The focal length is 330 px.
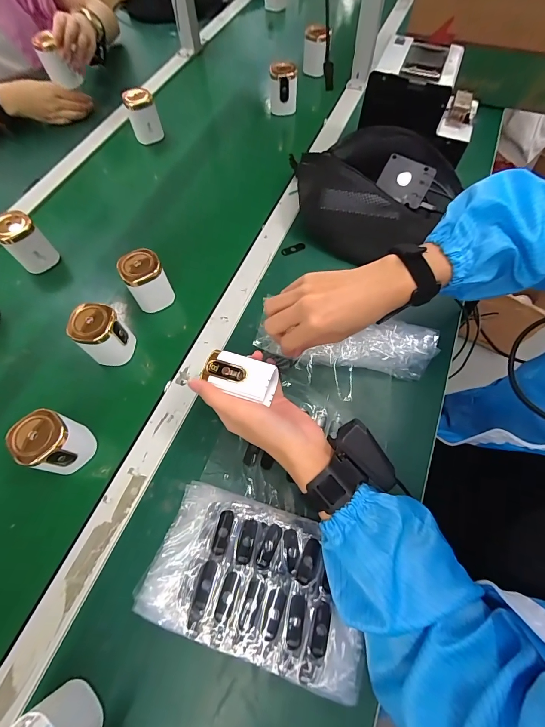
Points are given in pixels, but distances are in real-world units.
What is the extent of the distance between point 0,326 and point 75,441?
10.69 inches

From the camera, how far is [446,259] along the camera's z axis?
1.101 ft

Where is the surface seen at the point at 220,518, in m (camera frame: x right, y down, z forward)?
(-0.054, 0.159, 0.337)

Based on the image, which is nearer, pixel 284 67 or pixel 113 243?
pixel 113 243

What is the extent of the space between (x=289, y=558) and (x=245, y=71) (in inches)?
47.14

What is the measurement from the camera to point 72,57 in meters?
0.655

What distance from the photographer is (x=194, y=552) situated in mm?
321

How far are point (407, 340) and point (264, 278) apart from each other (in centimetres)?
23.6

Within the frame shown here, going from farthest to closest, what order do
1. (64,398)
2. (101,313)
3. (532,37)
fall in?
(532,37) > (64,398) > (101,313)

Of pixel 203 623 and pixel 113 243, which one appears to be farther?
pixel 113 243

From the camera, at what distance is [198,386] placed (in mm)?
338

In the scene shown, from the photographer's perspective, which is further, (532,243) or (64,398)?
(64,398)

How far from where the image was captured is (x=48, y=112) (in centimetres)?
69.3

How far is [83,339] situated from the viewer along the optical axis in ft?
1.296

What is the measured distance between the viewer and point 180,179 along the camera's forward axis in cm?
62.0

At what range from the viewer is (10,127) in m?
0.721

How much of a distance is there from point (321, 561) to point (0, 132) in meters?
1.037

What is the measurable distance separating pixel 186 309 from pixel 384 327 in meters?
0.314

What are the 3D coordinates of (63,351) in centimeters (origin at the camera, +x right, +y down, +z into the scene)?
(-31.8, -1.9, 49.9)

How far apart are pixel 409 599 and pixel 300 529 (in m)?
0.112

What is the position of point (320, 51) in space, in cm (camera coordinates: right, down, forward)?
(11.1, -71.5, 75.1)

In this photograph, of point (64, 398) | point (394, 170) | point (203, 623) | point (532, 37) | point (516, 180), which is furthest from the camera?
point (532, 37)

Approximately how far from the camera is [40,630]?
323 millimetres
